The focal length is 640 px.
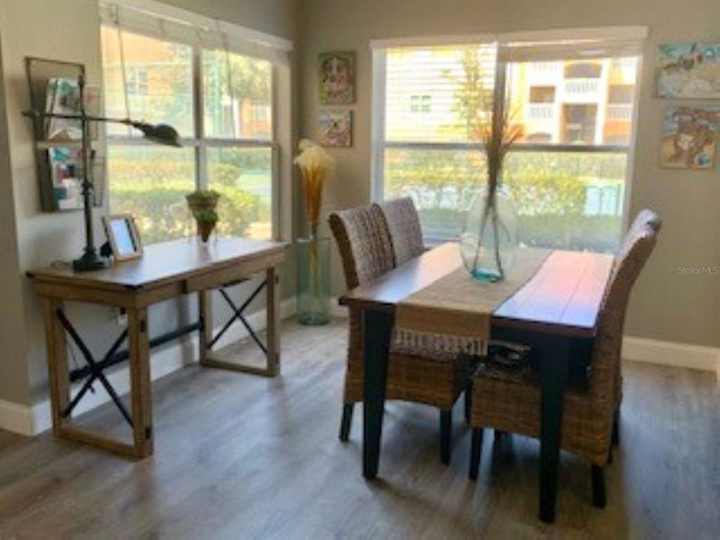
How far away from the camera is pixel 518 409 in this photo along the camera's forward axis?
2338 millimetres

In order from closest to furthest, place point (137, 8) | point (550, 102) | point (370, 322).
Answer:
point (370, 322), point (137, 8), point (550, 102)

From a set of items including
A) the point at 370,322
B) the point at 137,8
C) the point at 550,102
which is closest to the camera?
the point at 370,322

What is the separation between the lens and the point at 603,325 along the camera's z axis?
2.16m

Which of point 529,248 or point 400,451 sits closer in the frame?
point 400,451

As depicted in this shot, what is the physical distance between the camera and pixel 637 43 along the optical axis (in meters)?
3.75

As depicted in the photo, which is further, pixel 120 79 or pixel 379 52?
pixel 379 52

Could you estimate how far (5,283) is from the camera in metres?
2.77

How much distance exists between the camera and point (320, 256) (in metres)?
4.73

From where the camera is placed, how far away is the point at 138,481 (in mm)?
2480

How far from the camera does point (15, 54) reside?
2607 mm

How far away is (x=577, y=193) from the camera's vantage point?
13.5ft

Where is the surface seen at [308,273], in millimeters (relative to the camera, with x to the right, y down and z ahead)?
(-383, 25, 4754)

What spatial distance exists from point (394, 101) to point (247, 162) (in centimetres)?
114

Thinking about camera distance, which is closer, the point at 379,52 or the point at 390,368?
the point at 390,368

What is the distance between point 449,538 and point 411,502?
241mm

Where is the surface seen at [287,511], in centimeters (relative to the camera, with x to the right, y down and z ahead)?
(-26, 87, 228)

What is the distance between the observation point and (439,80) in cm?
439

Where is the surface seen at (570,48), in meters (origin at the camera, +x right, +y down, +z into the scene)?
(1.29, -1.36, 3.90)

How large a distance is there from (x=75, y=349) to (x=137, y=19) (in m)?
1.66

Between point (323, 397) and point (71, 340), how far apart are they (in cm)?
125

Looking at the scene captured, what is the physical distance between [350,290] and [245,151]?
6.67ft

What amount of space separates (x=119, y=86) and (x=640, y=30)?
9.60 ft
